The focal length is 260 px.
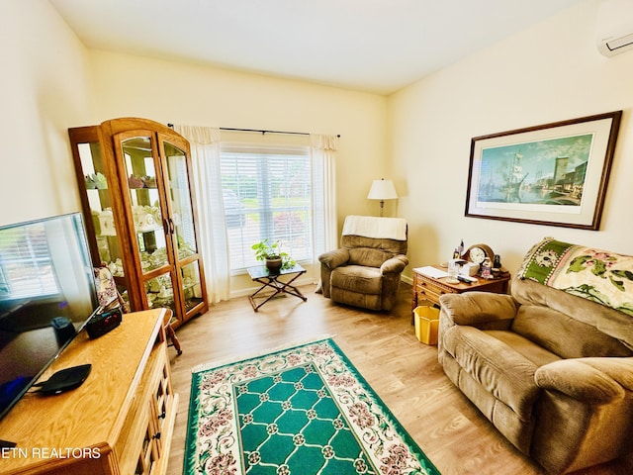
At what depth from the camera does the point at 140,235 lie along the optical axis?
226cm

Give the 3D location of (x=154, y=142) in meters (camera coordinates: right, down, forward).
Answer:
(-1.42, -0.84, 2.27)

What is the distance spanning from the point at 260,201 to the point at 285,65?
157 cm

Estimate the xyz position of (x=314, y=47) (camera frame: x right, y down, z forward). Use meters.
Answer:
(-0.02, -1.85, 2.51)

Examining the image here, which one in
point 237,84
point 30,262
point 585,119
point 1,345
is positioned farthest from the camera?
point 237,84

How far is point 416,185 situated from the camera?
11.6 feet

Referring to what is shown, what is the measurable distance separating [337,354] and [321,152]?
253cm

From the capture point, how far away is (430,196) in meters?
3.35

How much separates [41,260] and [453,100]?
12.0 feet

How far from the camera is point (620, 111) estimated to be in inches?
71.2

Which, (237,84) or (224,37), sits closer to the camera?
(224,37)

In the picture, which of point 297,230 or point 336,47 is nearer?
point 336,47

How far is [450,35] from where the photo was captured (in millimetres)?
2348

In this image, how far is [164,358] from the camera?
1.54 meters

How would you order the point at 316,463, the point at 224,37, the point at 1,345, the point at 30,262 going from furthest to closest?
the point at 224,37
the point at 316,463
the point at 30,262
the point at 1,345

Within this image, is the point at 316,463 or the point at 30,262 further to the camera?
the point at 316,463

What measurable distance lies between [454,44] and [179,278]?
11.5 feet

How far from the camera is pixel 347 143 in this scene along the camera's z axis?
149 inches

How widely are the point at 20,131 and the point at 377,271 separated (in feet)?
9.90

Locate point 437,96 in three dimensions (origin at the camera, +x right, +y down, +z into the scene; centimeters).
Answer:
(146, -170, 312)

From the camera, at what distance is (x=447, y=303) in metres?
1.85

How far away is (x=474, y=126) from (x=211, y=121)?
291 cm

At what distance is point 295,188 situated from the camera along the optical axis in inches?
140
